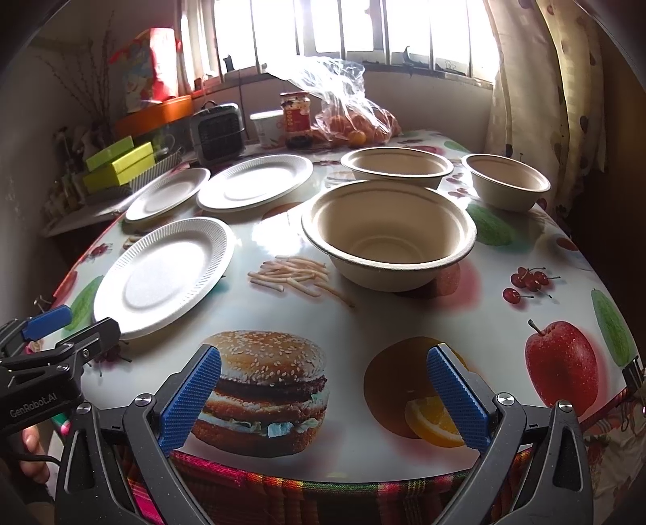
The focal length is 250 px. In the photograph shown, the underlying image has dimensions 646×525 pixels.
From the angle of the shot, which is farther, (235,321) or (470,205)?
(470,205)

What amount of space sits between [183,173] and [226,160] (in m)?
0.120

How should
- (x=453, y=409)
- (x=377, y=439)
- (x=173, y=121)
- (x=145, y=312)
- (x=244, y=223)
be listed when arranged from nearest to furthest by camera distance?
(x=453, y=409) → (x=377, y=439) → (x=145, y=312) → (x=244, y=223) → (x=173, y=121)

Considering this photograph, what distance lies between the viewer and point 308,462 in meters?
0.098

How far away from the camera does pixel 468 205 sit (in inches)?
10.76

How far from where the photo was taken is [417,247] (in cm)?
21.2

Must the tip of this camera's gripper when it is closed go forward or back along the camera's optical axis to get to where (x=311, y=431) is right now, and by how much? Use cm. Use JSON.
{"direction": "back", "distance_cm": 1.8}

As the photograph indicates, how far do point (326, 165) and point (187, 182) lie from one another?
26.2cm

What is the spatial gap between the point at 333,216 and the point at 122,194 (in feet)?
2.057

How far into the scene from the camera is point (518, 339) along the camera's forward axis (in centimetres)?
13.3

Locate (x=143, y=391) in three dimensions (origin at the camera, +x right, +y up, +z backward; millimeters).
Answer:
(-124, -81, -125)

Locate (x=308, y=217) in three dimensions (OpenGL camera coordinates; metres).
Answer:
(-0.010, 0.042, -0.180)

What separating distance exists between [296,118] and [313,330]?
48.0 cm

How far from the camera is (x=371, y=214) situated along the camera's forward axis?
0.226 meters

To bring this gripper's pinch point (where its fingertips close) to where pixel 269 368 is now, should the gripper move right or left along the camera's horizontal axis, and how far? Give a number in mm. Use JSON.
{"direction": "left", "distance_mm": 33}

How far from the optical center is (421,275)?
5.74 inches

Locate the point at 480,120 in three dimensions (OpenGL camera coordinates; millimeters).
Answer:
(521, 508, -581)

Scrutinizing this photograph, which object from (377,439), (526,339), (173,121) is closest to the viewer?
(377,439)

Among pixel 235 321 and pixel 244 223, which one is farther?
pixel 244 223

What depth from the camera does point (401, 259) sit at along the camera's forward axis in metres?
0.206

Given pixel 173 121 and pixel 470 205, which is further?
pixel 173 121

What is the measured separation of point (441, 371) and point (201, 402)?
0.099 m

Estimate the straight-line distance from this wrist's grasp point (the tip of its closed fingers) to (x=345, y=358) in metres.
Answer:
0.023

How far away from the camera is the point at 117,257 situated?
25.8cm

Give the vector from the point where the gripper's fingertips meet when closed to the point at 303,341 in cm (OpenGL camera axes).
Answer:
(-1.3, -0.6, -2.6)

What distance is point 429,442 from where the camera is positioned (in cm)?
9.8

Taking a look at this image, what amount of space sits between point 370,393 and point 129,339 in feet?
0.628
